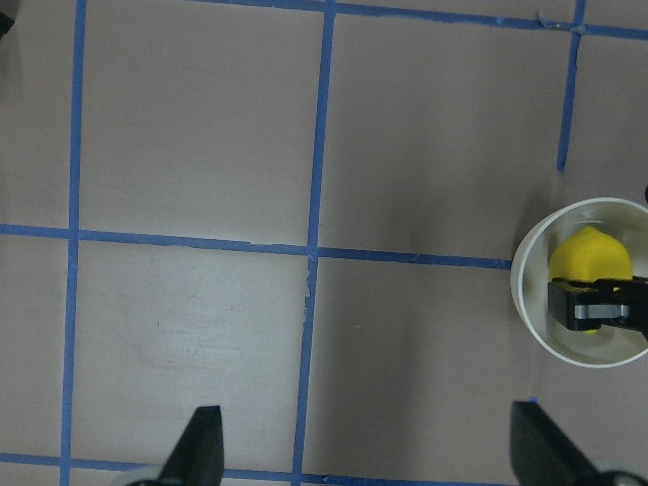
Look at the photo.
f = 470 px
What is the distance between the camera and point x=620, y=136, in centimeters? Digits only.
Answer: 47.1
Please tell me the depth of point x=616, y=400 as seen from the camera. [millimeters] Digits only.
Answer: 492
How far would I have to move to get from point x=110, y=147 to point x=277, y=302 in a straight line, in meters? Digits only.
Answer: 0.226
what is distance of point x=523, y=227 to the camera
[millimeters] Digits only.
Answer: 476
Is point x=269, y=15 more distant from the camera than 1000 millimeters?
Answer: No
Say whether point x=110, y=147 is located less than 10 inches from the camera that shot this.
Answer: No
